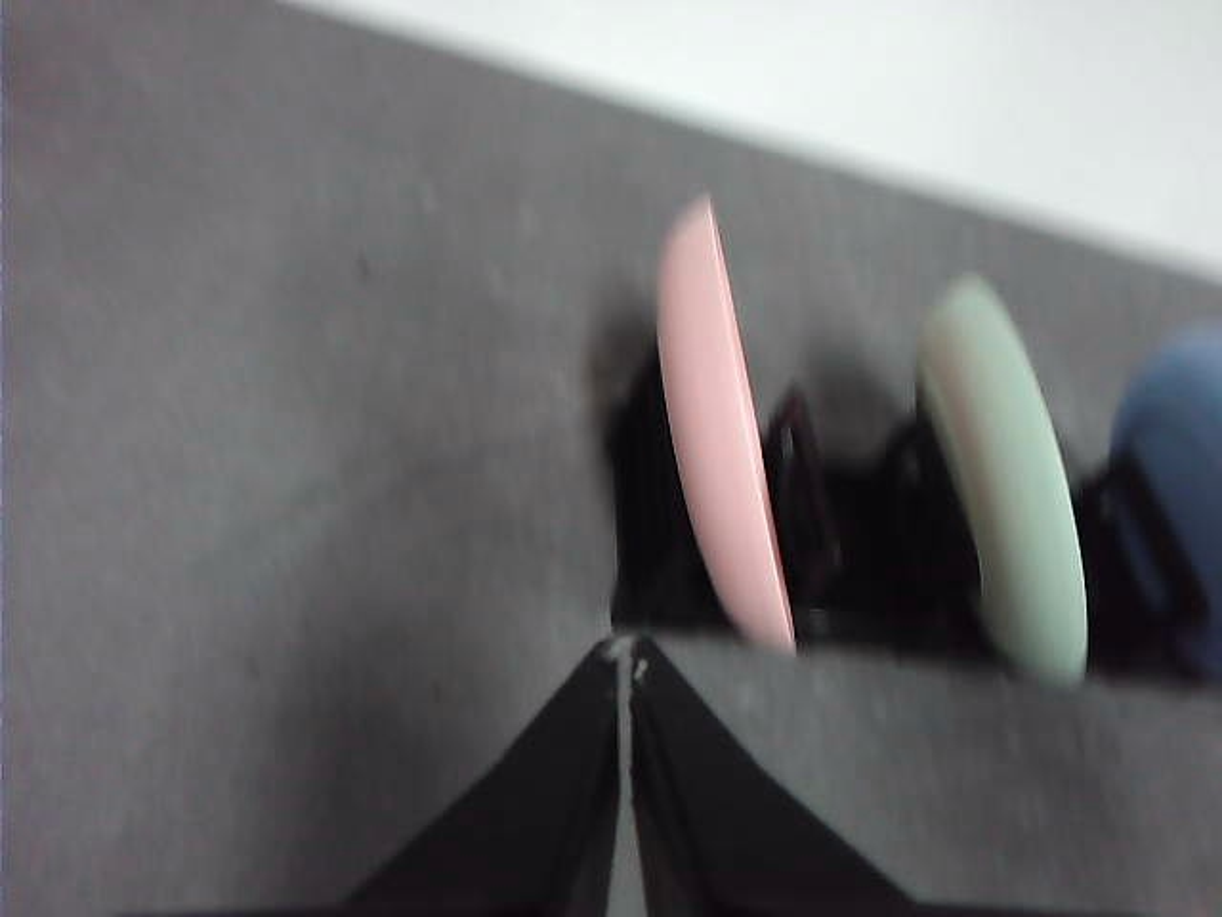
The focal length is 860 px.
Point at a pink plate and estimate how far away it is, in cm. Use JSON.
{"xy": [711, 409], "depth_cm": 29.9}
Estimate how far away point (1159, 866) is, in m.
0.431
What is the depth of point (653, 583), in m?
0.371
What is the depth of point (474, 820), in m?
0.078
